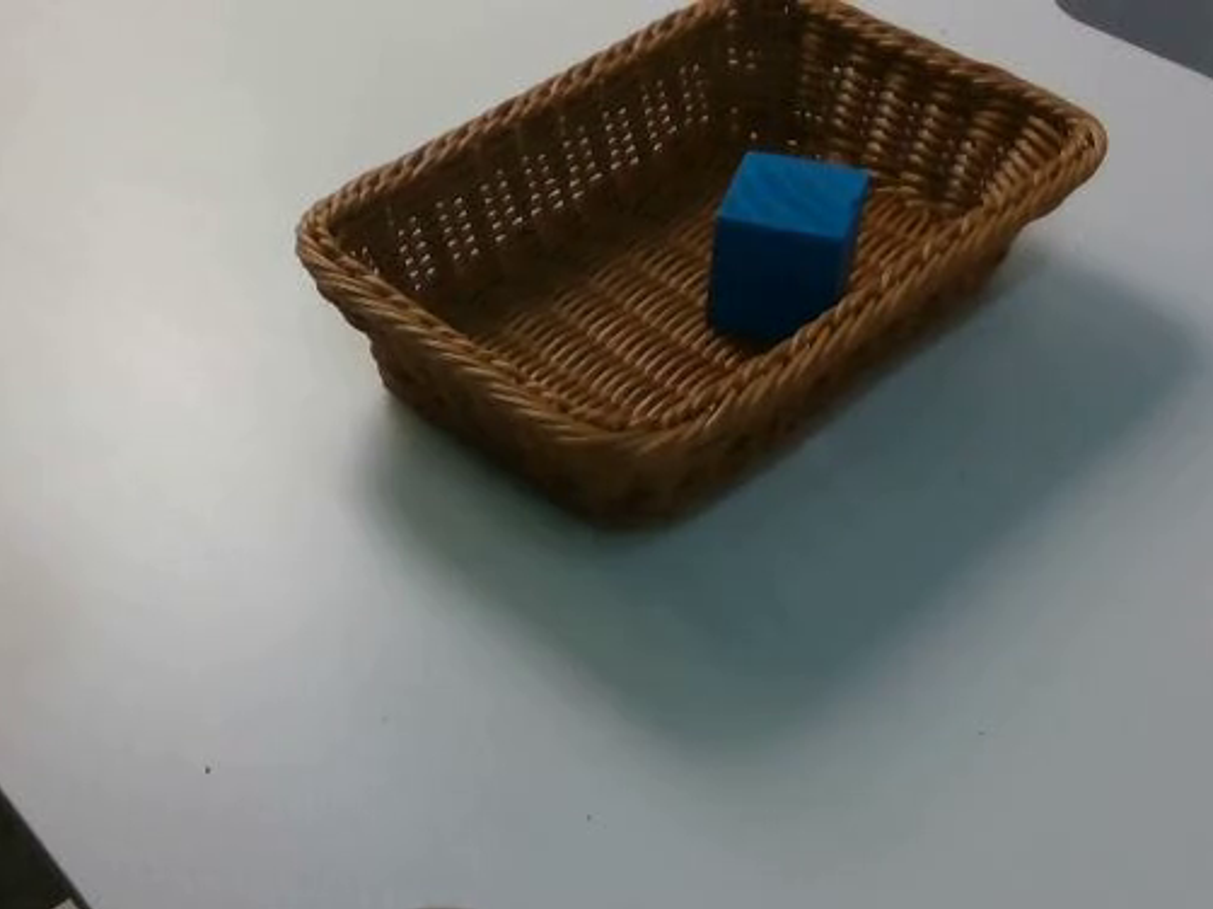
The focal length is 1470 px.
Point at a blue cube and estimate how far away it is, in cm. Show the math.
Pixel: (784, 255)
Edge pixels: (715, 236), (850, 264)
Size in pixels = √((850 − 715)² + (264 − 236)²) = 138 px
Real size ≈ 5.2 cm
Depth = focal length × real size ÷ size in pixels = 1470 × 5.2 ÷ 138 = 55.4 cm
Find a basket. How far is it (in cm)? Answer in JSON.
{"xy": [520, 264], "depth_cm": 63.6}
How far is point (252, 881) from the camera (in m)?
0.442
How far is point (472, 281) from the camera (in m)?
0.622
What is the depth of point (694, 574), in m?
0.525
